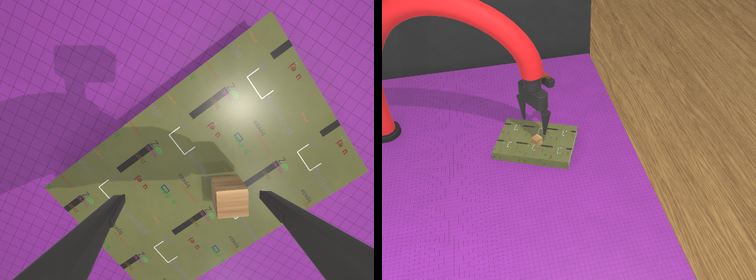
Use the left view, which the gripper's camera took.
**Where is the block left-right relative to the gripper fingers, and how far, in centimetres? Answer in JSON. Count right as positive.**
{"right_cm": 2.9}

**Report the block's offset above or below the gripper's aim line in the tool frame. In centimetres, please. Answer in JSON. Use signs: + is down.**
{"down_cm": 0.9}

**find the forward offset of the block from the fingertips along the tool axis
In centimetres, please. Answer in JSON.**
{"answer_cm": 1.5}

